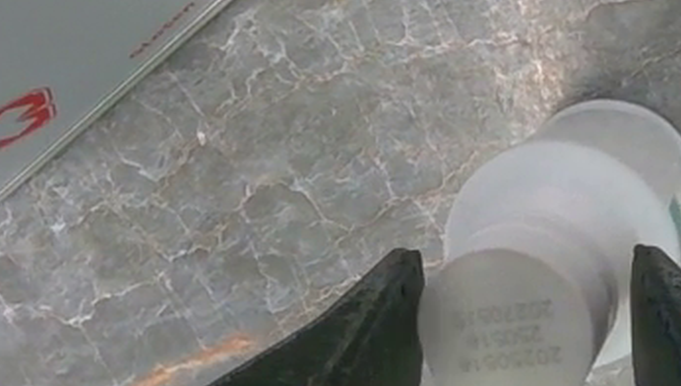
the spot at pixel 245,65 camera depth	249mm
the spot at pixel 38,113 observed depth	233mm
the spot at pixel 121,339 observed depth	295mm
nearer item, the spot at pixel 485,20 vs the spot at pixel 481,357	The spot at pixel 481,357
dist the spot at pixel 121,339 to the spot at pixel 38,113	91mm
real distance the spot at pixel 402,67 to the spot at pixel 481,357	115mm
